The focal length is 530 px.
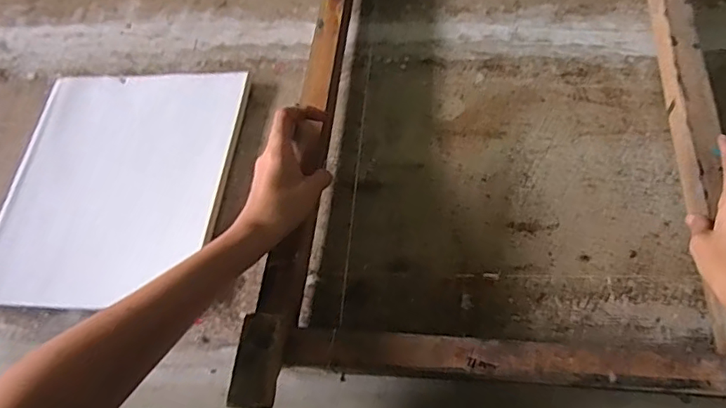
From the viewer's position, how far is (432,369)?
0.403m

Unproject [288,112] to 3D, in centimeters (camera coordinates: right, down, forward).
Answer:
(-6.3, -8.0, 47.0)

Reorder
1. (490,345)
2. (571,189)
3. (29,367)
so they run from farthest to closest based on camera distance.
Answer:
(571,189) > (490,345) > (29,367)

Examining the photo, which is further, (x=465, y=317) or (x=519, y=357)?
(x=465, y=317)

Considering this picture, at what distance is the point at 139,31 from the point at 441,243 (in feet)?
1.492

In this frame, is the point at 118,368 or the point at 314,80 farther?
the point at 314,80

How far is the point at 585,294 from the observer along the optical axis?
1.508ft

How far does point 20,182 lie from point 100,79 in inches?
5.44

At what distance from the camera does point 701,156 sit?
1.471 feet

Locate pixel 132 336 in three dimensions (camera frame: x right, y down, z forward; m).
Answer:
(-0.149, 0.087, 0.373)

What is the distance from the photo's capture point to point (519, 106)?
0.557 metres

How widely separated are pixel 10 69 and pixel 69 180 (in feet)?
0.646

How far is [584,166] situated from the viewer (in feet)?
1.690

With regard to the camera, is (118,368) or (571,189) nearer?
(118,368)

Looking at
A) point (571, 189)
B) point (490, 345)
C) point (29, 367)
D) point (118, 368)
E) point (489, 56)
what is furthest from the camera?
point (489, 56)

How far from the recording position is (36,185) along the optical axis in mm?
567

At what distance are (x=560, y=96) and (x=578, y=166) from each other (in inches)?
3.45

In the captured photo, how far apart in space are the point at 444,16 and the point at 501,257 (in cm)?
31.2

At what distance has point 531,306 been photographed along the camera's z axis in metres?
0.462

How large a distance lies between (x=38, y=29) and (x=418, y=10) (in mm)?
462

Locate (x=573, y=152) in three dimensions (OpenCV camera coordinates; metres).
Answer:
(0.217, -0.052, 0.523)

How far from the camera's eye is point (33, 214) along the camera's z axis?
0.552m

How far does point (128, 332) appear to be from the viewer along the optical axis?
37.1cm
